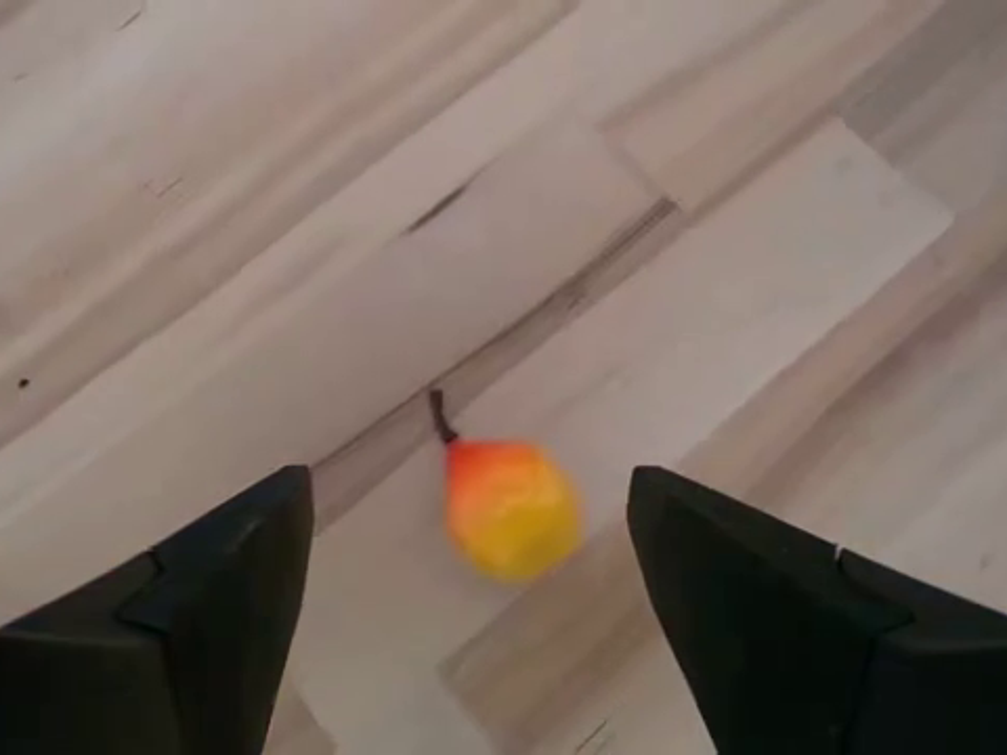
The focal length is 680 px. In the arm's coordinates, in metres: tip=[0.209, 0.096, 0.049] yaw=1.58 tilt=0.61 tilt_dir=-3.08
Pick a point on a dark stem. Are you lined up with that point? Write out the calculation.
Dark stem: pixel (437, 414)
Spot straight below the gripper: (469, 518)
Gap right in the picture ≈ -0.007 m
Gap up in the picture ≈ 0.027 m
Picture right, in the arm's axes = (cos(yaw), sin(yaw)) = (cos(1.58), sin(1.58)) = (-0.009, 1.000)
Picture up, in the arm's axes = (-sin(yaw), cos(yaw)) = (-1.000, -0.009)
Move = gap right × picture right + gap up × picture up = -0.007 × (-0.009, 1.000) + 0.027 × (-1.000, -0.009) = (-0.027, -0.007) m
New position = tip + move = (0.209, 0.096) + (-0.027, -0.007) = (0.182, 0.089) m
Distance to move = √((-0.027)² + (-0.007)²) = 0.028 m
Lined up (within 0.02 m)? 0.028 ≥ 0.02, so no
